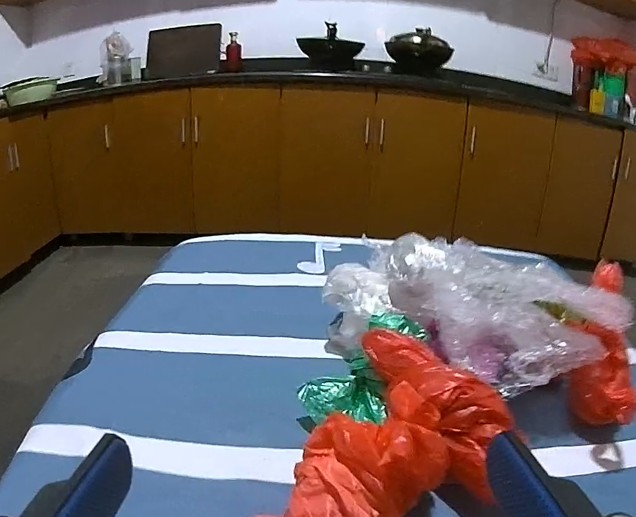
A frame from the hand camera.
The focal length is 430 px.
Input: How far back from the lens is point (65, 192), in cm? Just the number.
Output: 181
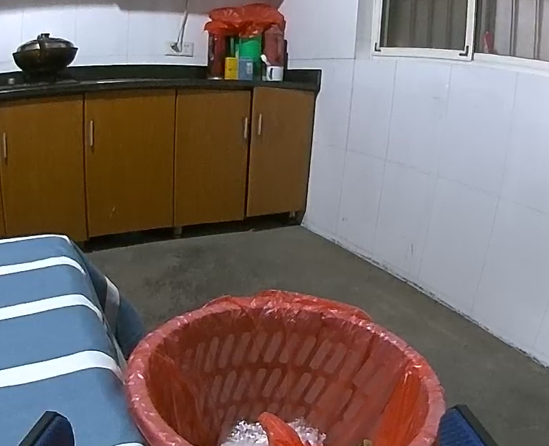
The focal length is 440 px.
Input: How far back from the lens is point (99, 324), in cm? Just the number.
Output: 44
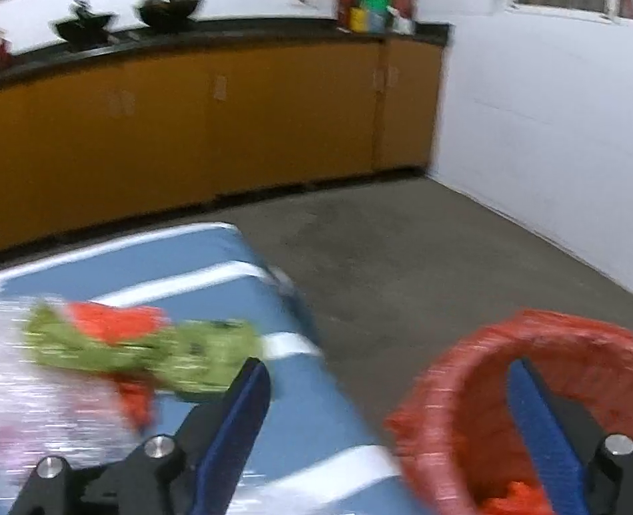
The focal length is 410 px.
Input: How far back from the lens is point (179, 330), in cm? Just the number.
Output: 31
